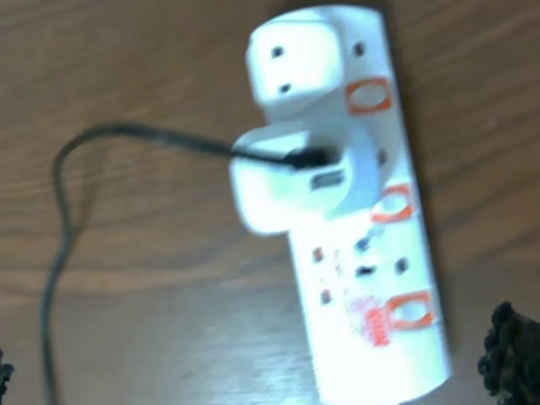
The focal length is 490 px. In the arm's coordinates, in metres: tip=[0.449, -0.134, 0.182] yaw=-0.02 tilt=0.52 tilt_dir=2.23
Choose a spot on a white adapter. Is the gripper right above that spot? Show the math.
White adapter: at (342, 205)
Where the gripper would land: (334, 246)
Offset right in the image ≈ 0.008 m
Offset up in the image ≈ 0.023 m
Image right, in the arm's axes = (cos(yaw), sin(yaw)) = (cos(-0.02), sin(-0.02)) = (1.000, -0.020)
Image up, in the arm's axes = (-sin(yaw), cos(yaw)) = (0.020, 1.000)
Move = offset right · image right + offset up · image up = 0.008 · (1.000, -0.020) + 0.023 · (0.020, 1.000) = (0.008, 0.023) m
New position = tip + move = (0.449, -0.134) + (0.008, 0.023) = (0.457, -0.111) m
Length of the move = √(0.008² + 0.023²) = 0.024 m
Lined up (within 0.02 m)? 0.024 ≥ 0.02, so no
